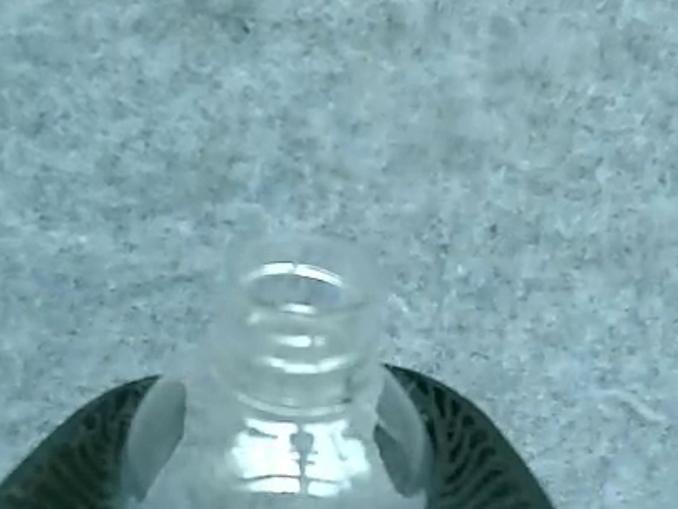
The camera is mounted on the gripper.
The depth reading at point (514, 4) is 145 mm.
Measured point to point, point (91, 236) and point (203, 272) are 21 mm apart.
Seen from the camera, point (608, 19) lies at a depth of 149 mm.
